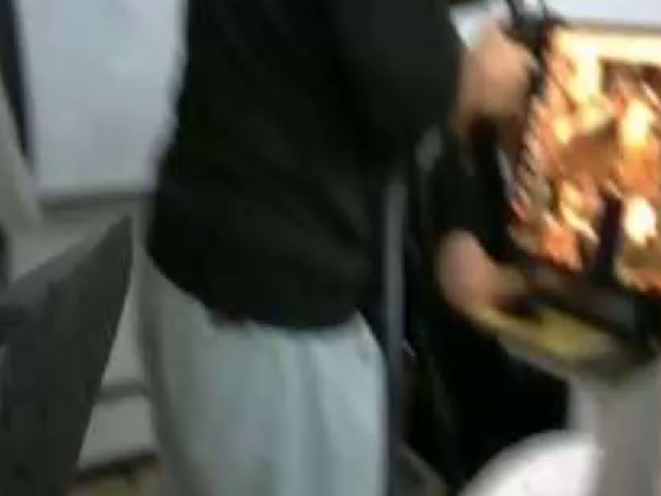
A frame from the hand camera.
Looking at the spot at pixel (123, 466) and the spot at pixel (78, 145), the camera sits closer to the spot at pixel (78, 145).
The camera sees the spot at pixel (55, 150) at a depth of 8 ft.
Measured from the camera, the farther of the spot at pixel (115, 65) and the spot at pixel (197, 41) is the spot at pixel (115, 65).
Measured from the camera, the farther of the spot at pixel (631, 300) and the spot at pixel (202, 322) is the spot at pixel (631, 300).
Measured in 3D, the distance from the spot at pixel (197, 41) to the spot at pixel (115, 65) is 5 ft.
